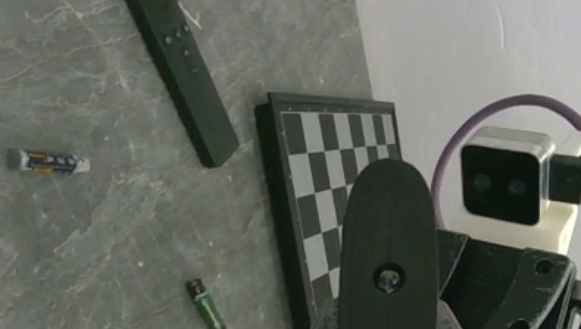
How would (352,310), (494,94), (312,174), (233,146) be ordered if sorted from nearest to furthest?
(352,310) → (233,146) → (312,174) → (494,94)

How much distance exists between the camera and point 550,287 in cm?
25.4

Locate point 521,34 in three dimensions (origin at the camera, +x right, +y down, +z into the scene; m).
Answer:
(0.277, -0.157, 0.746)

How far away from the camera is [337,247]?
0.587m

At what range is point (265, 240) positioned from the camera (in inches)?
20.55

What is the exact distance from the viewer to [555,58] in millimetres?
732

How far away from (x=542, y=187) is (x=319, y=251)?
0.963ft

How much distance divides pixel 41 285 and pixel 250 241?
192mm

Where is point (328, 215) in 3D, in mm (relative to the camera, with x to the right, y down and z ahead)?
(37, 47, 586)

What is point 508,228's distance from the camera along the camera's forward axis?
0.304 m

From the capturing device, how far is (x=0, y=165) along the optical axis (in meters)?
0.326

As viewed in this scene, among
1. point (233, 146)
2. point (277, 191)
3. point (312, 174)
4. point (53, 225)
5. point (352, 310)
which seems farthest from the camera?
point (312, 174)

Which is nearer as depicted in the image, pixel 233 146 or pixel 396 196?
pixel 396 196

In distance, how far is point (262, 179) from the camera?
20.90 inches

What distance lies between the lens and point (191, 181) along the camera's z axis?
1.476ft

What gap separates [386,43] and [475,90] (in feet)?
0.419

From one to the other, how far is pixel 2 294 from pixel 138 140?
0.430 feet

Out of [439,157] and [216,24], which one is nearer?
[216,24]

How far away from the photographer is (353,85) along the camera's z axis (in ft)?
2.439

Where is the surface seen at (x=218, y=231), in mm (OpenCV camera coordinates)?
(-50, 49, 467)

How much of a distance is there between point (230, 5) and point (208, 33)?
47 mm

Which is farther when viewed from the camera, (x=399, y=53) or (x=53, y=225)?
(x=399, y=53)

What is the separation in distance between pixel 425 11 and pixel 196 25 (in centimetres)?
39.2
